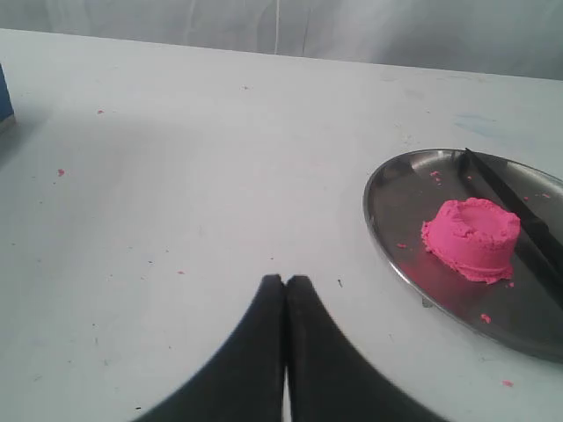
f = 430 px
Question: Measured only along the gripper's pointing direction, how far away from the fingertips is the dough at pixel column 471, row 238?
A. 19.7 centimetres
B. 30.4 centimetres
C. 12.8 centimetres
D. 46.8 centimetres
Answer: A

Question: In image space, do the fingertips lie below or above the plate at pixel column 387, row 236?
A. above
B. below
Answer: B

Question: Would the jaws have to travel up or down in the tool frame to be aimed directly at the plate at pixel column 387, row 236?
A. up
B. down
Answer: B

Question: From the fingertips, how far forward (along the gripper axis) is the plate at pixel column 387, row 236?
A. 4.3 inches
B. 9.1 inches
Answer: B

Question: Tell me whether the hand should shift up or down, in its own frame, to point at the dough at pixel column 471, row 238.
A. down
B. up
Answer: A

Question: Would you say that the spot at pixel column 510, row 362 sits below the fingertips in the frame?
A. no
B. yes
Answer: B

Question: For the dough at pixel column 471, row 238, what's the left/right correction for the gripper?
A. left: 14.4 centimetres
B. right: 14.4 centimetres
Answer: B

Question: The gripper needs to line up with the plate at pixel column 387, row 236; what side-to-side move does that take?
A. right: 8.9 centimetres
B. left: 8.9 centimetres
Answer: A

